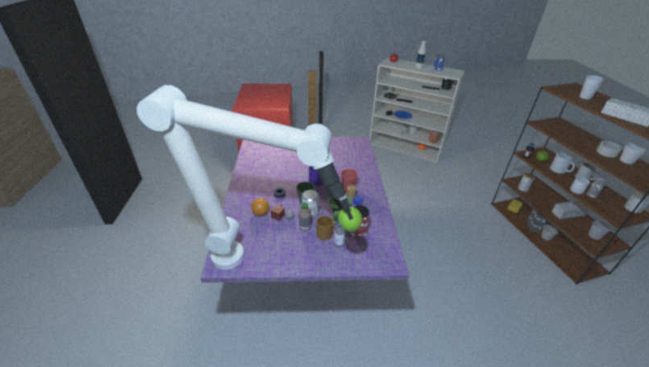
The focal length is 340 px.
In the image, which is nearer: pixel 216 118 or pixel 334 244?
pixel 216 118

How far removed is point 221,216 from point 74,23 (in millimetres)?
1754

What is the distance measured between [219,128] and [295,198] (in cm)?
72.7

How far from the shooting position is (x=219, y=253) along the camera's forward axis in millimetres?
1246

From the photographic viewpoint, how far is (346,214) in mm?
1071

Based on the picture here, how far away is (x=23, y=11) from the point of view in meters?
1.631

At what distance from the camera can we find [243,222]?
149.9 cm

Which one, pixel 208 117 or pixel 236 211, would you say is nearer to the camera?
pixel 208 117

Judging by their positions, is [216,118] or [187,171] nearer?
[216,118]

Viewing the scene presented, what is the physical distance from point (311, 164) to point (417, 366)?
4.079 feet

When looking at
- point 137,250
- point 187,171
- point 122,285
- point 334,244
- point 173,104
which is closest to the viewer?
point 173,104

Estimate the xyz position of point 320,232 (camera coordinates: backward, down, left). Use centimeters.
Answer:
(-140.4, 20.7, 2.0)

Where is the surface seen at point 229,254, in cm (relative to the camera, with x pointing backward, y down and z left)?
(-128.4, 27.3, 36.4)

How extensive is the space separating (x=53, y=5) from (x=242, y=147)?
4.160 feet

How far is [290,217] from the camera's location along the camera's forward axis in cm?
149.7

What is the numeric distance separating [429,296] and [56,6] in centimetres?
267.8

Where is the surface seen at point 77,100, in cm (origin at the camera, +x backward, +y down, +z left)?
(-201.1, -50.6, 149.6)

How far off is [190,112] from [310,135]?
350mm

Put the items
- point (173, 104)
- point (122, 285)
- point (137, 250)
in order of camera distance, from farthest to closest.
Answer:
point (137, 250)
point (122, 285)
point (173, 104)

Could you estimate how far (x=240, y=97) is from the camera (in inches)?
100.57

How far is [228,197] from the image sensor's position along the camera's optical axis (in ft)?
5.360

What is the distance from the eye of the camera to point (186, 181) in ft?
3.526

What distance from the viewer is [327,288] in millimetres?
2005
